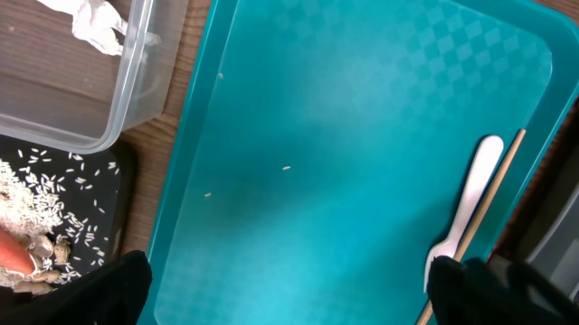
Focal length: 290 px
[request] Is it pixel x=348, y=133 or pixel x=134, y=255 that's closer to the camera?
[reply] pixel x=134, y=255
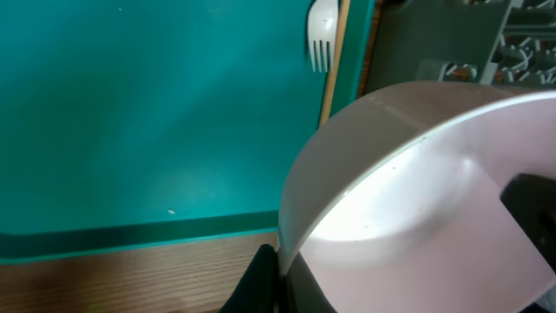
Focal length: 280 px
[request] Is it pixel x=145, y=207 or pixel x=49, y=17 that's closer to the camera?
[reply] pixel x=49, y=17
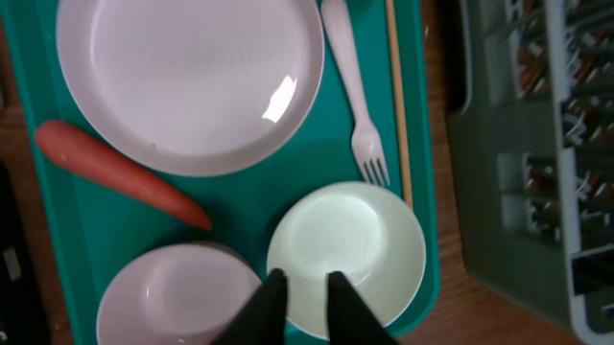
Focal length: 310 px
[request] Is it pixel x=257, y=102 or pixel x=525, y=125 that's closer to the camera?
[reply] pixel x=525, y=125
